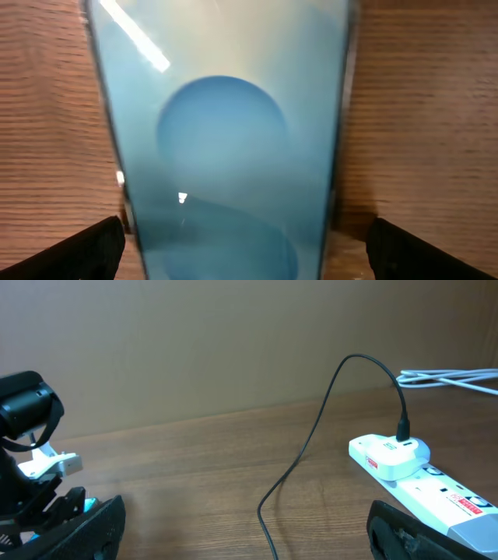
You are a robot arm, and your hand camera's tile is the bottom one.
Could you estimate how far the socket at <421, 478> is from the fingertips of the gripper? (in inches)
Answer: ~11.2 inches
